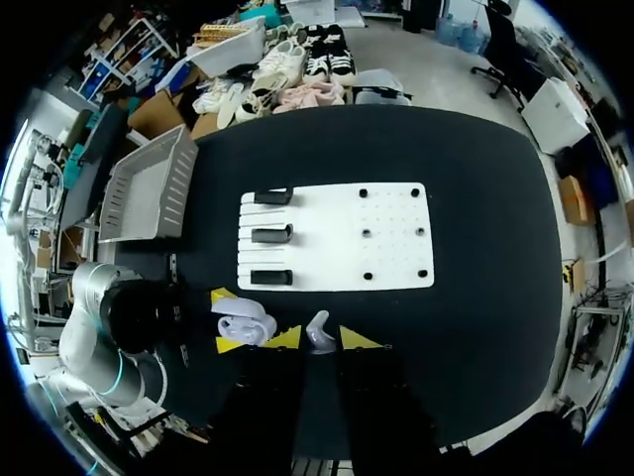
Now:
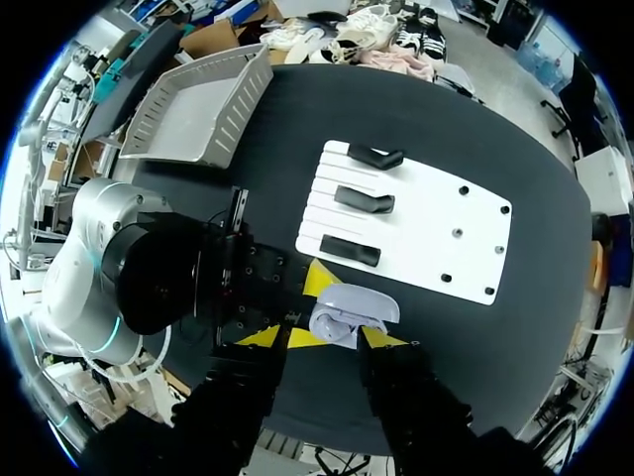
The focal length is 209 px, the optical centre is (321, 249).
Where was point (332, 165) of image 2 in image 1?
[249, 213]
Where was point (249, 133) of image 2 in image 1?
[191, 201]
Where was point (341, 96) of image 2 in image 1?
[249, 152]
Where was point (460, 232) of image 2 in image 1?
[368, 231]
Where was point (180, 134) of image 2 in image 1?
[142, 214]
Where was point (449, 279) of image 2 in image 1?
[370, 276]
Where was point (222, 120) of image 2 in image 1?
[165, 201]
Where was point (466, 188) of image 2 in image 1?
[364, 191]
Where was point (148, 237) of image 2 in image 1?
[123, 292]
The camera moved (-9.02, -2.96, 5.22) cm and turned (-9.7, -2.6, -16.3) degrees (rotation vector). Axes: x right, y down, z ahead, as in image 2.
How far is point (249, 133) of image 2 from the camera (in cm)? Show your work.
Match in image 1: (191, 201)
Lens distortion: too large to triangulate
Estimated depth ≈ 29.5 cm
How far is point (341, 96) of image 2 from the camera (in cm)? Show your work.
Match in image 1: (249, 152)
Lens distortion: too large to triangulate
Estimated depth ≈ 26.9 cm
